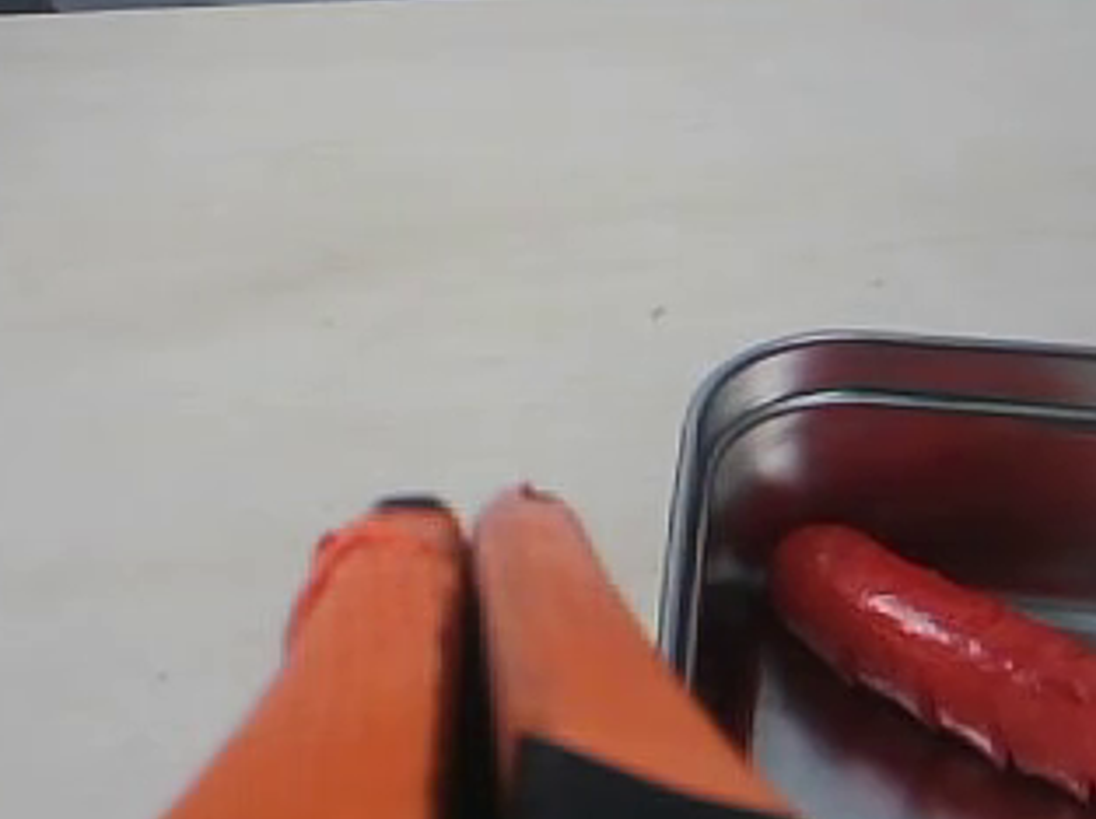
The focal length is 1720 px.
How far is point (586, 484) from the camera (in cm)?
43.3
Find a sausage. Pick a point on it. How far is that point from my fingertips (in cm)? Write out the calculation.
Where the fingertips would meet: pixel (470, 629), depth: about 12.0 cm
Sausage: pixel (1038, 701), depth: about 33.9 cm
Forward = object depth - fingertip depth = 33.9 - 12.0 = 21.9 cm
Right of the fingertips: about 11.4 cm
Down from the fingertips: about 7.2 cm
Total distance = sqrt(forward^2 + right^2 + down^2) = sqrt(21.9^2 + 11.4^2 + 7.2^2) = 25.7 cm
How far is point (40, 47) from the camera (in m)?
0.67
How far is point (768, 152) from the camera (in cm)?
57.7
